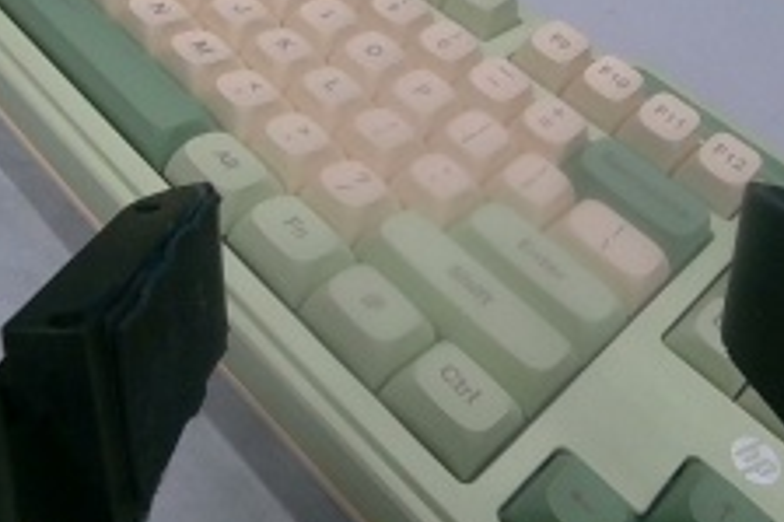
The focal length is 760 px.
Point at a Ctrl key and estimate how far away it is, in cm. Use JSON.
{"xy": [456, 408], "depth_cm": 13.7}
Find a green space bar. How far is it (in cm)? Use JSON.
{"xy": [120, 78], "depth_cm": 17.7}
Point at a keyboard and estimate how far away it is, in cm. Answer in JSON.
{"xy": [211, 22], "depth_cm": 20.2}
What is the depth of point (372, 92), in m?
0.198
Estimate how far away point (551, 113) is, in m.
0.196
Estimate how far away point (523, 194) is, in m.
0.178
